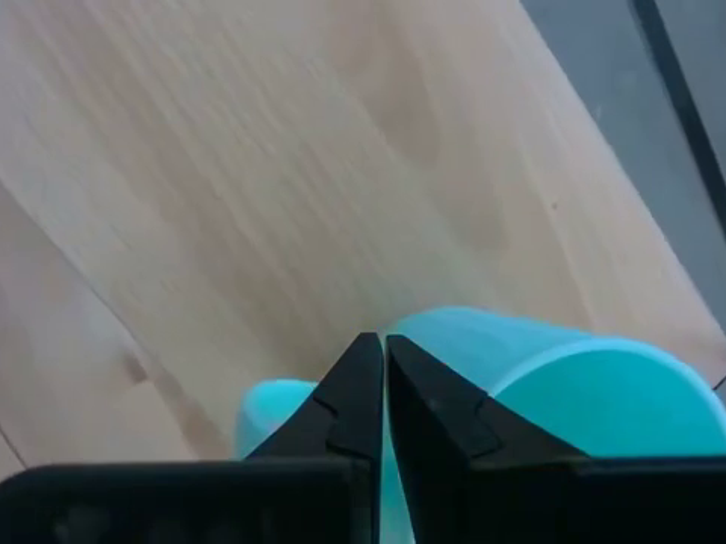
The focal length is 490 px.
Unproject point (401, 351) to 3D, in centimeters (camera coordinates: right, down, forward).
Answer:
(0.7, 1.5, 9.6)

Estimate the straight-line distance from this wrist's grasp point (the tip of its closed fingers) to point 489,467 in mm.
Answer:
52

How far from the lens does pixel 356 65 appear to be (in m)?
0.18

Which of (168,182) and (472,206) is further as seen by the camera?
(472,206)

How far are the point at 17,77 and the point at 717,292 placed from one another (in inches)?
75.27

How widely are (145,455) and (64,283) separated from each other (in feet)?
0.40

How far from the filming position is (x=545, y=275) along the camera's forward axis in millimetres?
209

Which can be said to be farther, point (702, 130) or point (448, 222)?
point (702, 130)

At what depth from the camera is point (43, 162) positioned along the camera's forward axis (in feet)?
0.52

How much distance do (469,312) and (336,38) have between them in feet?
0.37

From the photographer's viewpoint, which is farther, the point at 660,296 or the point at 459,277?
the point at 660,296

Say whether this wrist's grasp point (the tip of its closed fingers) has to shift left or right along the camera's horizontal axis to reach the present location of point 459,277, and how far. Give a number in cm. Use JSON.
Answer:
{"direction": "right", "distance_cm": 3.1}

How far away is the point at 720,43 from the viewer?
60.38 inches

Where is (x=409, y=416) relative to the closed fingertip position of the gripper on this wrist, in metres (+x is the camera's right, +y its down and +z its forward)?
(0.000, 0.007, -0.023)

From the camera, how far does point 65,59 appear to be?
159 millimetres

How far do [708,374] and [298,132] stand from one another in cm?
21.7

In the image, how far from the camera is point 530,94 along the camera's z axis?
0.20m

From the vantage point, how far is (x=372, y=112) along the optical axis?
0.609ft

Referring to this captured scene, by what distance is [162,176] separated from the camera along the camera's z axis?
6.61 inches

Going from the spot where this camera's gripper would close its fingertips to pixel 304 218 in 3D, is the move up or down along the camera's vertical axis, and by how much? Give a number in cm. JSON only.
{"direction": "up", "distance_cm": 3.8}

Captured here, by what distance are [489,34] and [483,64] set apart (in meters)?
0.01

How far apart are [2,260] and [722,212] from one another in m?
1.88

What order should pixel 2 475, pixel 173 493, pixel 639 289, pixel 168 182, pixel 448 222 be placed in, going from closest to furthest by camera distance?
pixel 173 493 < pixel 168 182 < pixel 448 222 < pixel 639 289 < pixel 2 475

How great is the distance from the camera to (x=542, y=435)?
0.216ft

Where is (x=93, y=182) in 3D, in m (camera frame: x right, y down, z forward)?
(-0.091, -0.030, 0.163)

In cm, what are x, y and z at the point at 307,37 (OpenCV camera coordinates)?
(-2.0, -8.5, 17.8)

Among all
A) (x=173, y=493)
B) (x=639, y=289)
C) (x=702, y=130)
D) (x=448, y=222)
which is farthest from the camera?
(x=702, y=130)
